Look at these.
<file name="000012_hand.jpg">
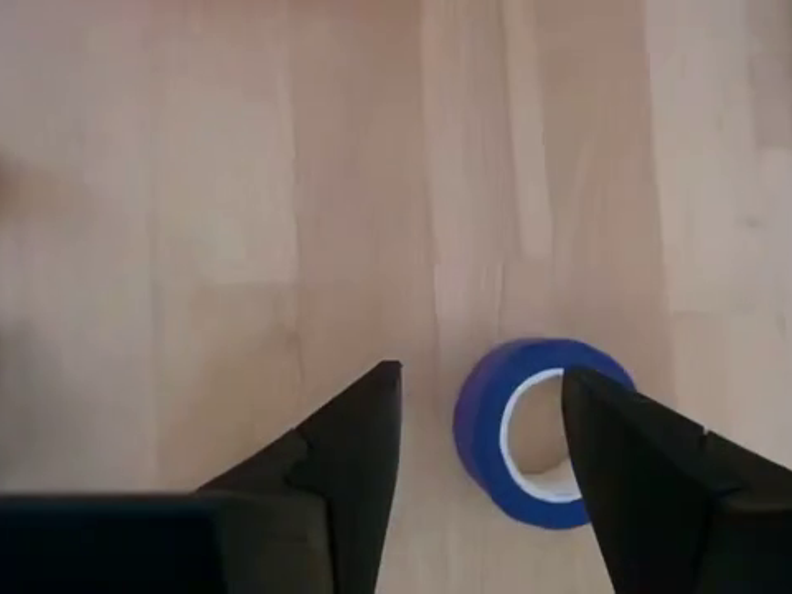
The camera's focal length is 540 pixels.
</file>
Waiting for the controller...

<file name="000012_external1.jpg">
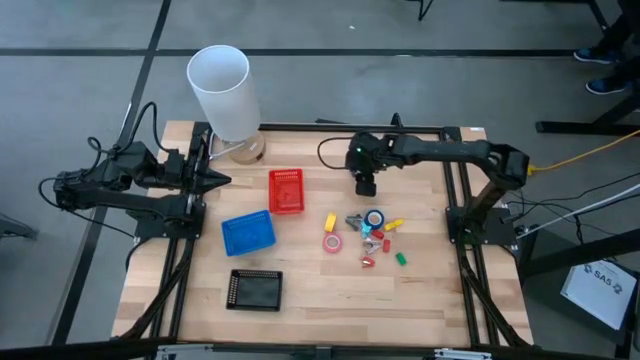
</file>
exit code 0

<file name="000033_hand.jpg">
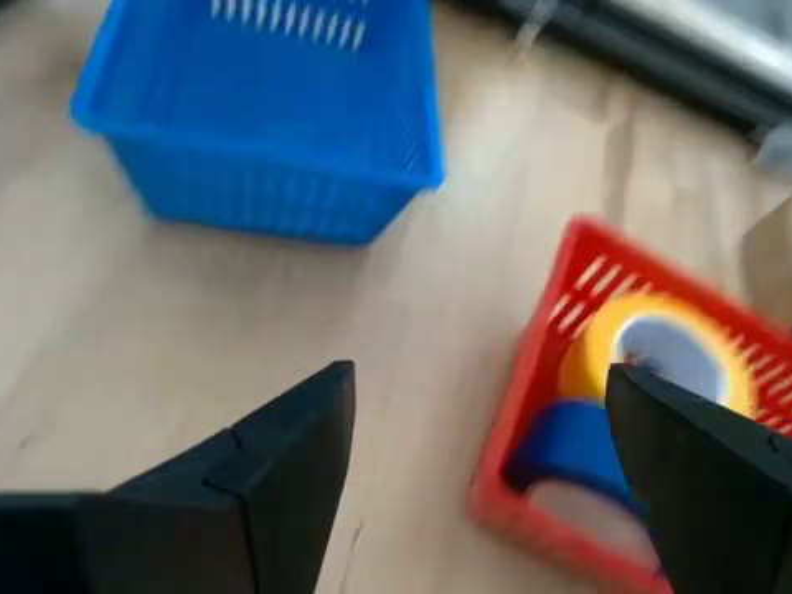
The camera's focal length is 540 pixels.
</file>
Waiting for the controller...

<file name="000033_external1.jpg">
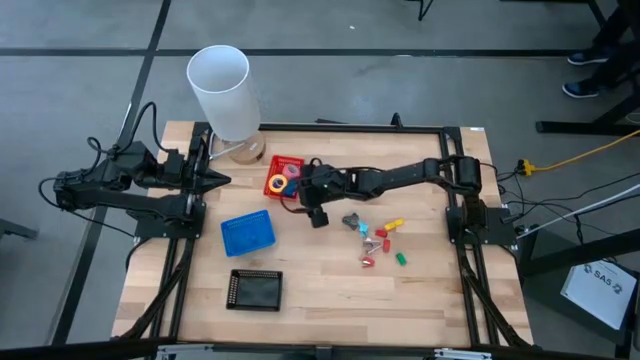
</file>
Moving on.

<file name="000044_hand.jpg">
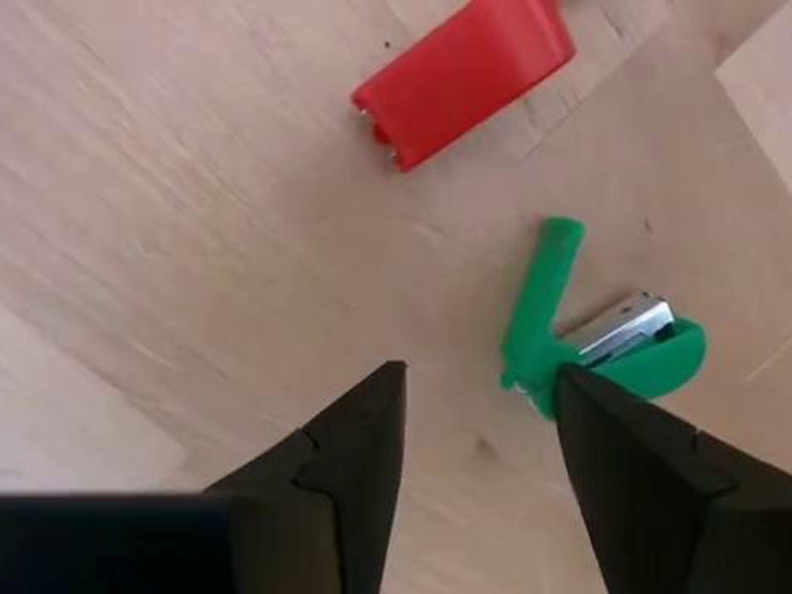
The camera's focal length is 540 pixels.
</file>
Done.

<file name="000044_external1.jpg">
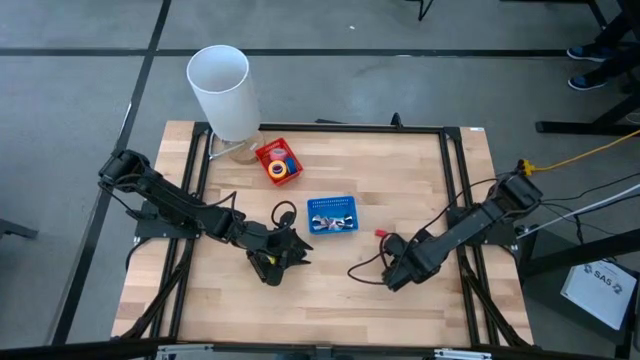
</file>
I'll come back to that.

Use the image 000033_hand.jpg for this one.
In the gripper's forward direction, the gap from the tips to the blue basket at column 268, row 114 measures 163 millimeters.
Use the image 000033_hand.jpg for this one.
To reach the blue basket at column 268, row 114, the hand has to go left.
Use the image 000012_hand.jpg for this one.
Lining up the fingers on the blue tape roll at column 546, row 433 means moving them 28 millimeters right and 56 millimeters down.
